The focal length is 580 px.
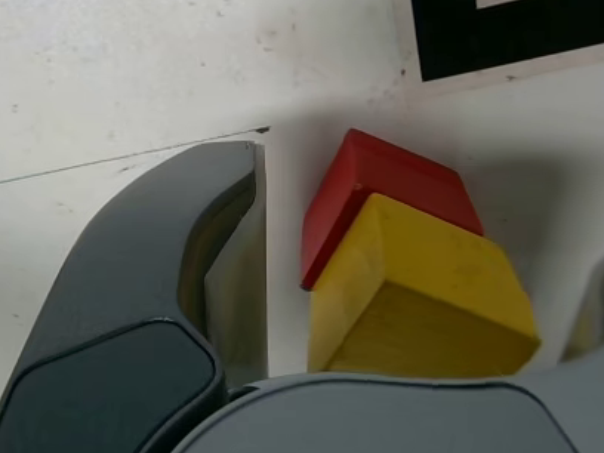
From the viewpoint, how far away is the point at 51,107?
18.1cm

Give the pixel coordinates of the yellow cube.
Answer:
(428, 302)

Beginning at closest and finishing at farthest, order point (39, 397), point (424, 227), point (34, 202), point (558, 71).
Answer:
point (39, 397) → point (424, 227) → point (558, 71) → point (34, 202)

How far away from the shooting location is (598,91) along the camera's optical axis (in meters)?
0.174

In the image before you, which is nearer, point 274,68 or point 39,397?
point 39,397

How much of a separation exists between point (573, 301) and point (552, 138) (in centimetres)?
6.5

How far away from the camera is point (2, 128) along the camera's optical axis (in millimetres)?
185

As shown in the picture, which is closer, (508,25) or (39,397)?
(39,397)

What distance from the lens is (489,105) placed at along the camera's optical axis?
0.582 feet

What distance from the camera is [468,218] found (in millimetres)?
164

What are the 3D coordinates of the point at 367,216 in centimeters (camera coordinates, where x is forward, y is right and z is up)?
(14.7, 1.6, 0.2)

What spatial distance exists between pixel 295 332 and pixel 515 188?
0.096 metres

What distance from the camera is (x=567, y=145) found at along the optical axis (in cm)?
18.3

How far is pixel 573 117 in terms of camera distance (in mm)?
178

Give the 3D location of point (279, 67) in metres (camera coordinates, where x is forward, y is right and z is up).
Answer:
(0.172, -0.007, 0.048)

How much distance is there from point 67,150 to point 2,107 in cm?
2.5

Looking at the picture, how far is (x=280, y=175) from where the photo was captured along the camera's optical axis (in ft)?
0.629

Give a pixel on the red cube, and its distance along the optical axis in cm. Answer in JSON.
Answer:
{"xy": [381, 184], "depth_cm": 15.7}
